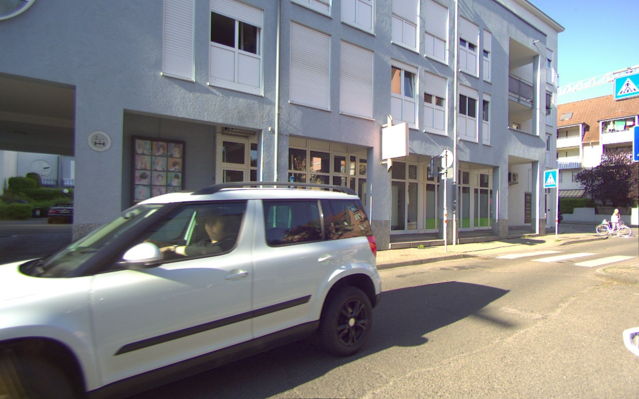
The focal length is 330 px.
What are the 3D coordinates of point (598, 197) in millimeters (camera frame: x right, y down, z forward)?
(29795, -501, 35356)

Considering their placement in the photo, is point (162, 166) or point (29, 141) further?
point (29, 141)

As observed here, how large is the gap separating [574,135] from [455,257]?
4176 centimetres

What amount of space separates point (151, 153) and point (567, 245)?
53.3ft

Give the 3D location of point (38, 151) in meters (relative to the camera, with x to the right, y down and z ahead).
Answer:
(-13.08, -2.26, 15.10)

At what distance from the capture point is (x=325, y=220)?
336 centimetres

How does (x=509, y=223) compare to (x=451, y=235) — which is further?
(x=509, y=223)

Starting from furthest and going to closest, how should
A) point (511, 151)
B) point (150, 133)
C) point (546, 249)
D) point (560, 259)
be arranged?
point (511, 151)
point (546, 249)
point (560, 259)
point (150, 133)

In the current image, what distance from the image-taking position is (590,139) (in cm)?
4018

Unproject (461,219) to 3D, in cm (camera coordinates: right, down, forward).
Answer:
(702, 85, 1653)

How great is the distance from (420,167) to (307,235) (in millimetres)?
12729

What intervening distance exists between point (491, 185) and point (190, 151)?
1342 cm

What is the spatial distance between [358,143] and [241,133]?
3.72 meters

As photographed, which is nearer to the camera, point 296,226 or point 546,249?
point 296,226

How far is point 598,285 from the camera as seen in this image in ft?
20.7

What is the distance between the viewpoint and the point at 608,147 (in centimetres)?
3570

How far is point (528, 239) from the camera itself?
15422mm

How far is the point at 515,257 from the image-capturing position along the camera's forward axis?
10.3 m

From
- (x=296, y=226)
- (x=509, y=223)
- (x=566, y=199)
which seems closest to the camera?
(x=296, y=226)

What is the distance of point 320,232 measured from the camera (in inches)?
123

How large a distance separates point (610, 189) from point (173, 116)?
43.3 m

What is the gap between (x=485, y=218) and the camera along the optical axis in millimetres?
18357

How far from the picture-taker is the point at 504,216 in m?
15.8
